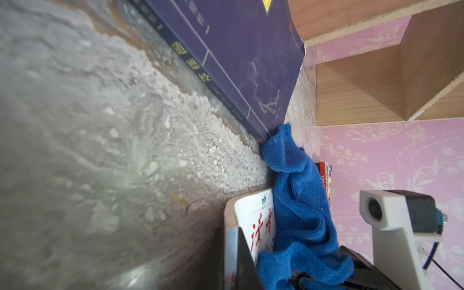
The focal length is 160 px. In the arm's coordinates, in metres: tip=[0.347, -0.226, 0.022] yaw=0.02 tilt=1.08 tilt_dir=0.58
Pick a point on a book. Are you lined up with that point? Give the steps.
Book: pixel (237, 41)
Spot straight below the gripper: (218, 230)
Gap right in the image ≈ 0.006 m
Gap up in the image ≈ 0.110 m
Image right, in the arm's axes = (cos(yaw), sin(yaw)) = (cos(0.02), sin(0.02)) = (1.000, 0.020)
Image up, in the arm's axes = (-sin(yaw), cos(yaw)) = (-0.020, 1.000)
Move = gap right × image right + gap up × image up = 0.006 × (1.000, 0.020) + 0.110 × (-0.020, 1.000) = (0.004, 0.110) m
Target = tip + move = (0.347, -0.226) + (0.004, 0.110) = (0.351, -0.116) m
Length of the move = √(0.004² + 0.110²) = 0.110 m
Lined up (within 0.02 m)? 0.110 ≥ 0.02, so no
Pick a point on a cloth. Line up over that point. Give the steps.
Cloth: pixel (307, 243)
Spot straight below the gripper: (218, 230)
Gap right in the image ≈ 0.081 m
Gap up in the image ≈ -0.035 m
Image right, in the arm's axes = (cos(yaw), sin(yaw)) = (cos(0.02), sin(0.02)) = (1.000, 0.020)
Image up, in the arm's axes = (-sin(yaw), cos(yaw)) = (-0.020, 1.000)
Move = gap right × image right + gap up × image up = 0.081 × (1.000, 0.020) + (-0.035) × (-0.020, 1.000) = (0.082, -0.033) m
Target = tip + move = (0.347, -0.226) + (0.082, -0.033) = (0.429, -0.259) m
Length of the move = √(0.082² + (-0.033)²) = 0.088 m
Lined up to begin with (within 0.02 m)? 0.088 ≥ 0.02, so no
